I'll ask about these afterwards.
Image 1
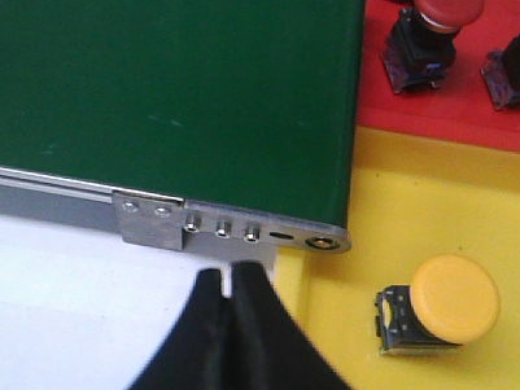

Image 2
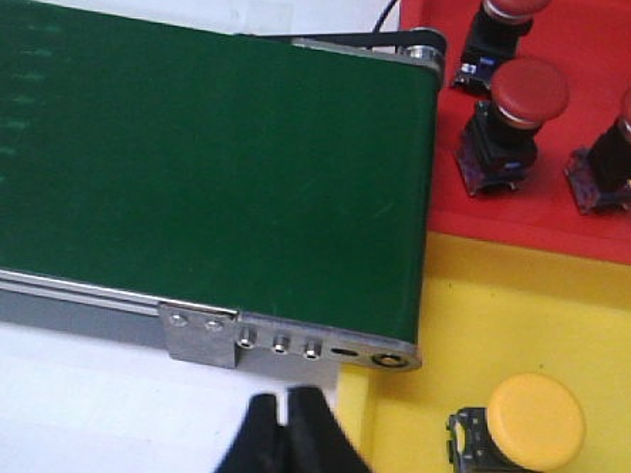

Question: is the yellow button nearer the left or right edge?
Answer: Right.

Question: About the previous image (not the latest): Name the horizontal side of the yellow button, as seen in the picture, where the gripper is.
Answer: Left.

